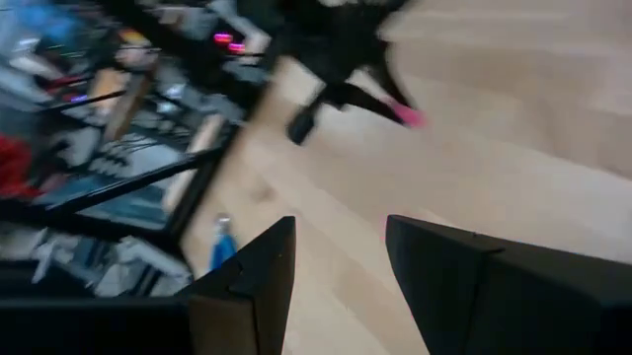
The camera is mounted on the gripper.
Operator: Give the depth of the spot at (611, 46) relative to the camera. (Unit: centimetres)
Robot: ~27.0 cm
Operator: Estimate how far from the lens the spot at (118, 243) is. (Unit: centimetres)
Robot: ~63.1 cm
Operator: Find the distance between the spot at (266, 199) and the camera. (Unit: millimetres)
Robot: ~536 mm
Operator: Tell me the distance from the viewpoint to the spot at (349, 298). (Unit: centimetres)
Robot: ~36.3 cm
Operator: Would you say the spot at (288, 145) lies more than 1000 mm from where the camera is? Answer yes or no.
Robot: No
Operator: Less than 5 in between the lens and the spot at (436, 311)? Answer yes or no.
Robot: Yes
